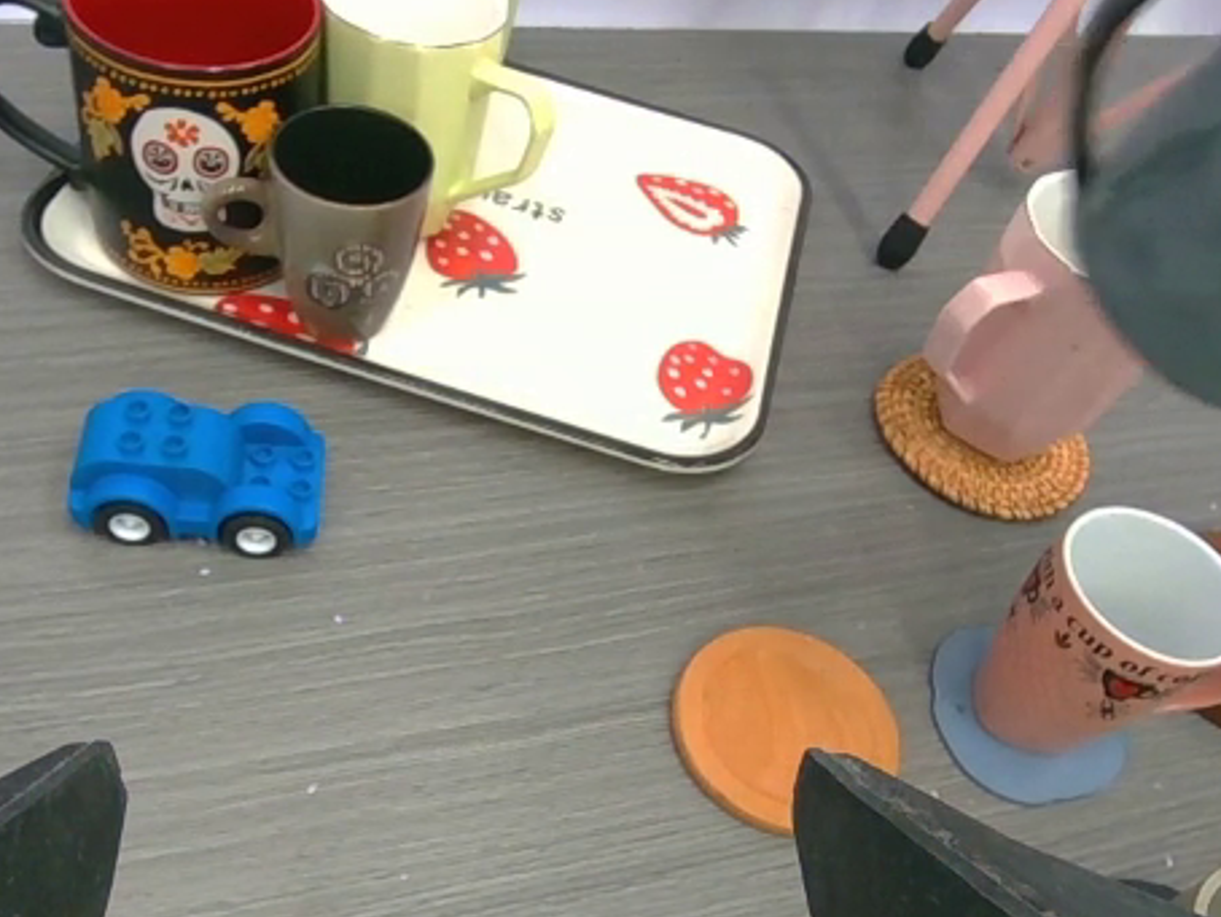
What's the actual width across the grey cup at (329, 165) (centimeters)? Around 8.2 cm across.
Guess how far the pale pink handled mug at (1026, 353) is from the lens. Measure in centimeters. Maybe 48.6 cm.
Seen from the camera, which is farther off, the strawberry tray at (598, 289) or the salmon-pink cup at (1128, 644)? The strawberry tray is further away.
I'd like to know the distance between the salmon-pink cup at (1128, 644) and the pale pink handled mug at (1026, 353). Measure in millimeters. It comes to 158 mm.
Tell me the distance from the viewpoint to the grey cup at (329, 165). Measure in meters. 0.493 m.
